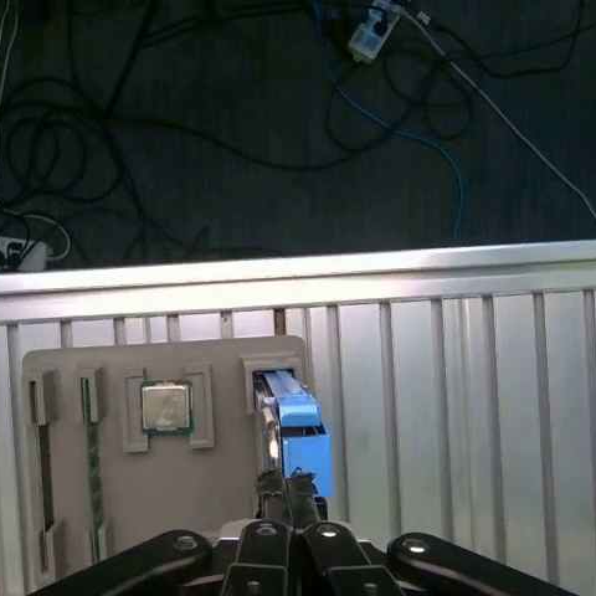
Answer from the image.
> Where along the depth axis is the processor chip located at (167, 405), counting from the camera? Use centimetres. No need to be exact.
35cm.
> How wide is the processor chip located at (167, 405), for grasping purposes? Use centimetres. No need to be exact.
3cm.
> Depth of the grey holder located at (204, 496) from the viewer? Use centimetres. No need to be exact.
36cm.
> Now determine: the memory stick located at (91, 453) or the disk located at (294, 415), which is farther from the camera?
The memory stick.
